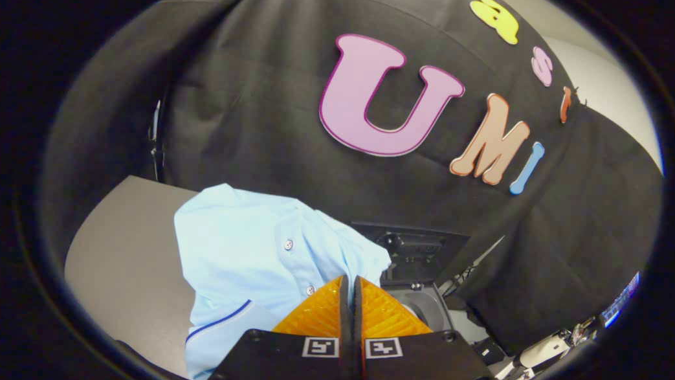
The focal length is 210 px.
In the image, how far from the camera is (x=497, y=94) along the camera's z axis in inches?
16.91

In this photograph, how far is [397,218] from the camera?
661 mm

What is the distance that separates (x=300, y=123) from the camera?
45.8cm

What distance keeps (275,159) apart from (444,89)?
46.5 centimetres

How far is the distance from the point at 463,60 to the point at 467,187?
0.472m

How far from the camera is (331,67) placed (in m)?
0.395

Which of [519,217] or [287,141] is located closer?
[287,141]

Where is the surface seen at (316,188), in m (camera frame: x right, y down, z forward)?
(-0.056, -0.006, 0.556)

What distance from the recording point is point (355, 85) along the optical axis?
16.34 inches

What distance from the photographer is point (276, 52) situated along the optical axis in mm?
358

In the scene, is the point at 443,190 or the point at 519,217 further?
the point at 519,217

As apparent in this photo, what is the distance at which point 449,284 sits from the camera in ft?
4.170

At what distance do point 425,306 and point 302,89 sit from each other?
736 millimetres

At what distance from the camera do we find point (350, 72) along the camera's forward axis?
39.6 centimetres

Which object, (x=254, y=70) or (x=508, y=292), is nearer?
(x=254, y=70)

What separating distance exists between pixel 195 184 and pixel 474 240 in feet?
3.840

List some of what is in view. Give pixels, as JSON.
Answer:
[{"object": "grey table", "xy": [127, 260]}, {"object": "light blue buttoned shirt", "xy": [250, 260]}]

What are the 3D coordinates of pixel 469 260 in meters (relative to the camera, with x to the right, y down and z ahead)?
(0.769, 0.475, 1.008)
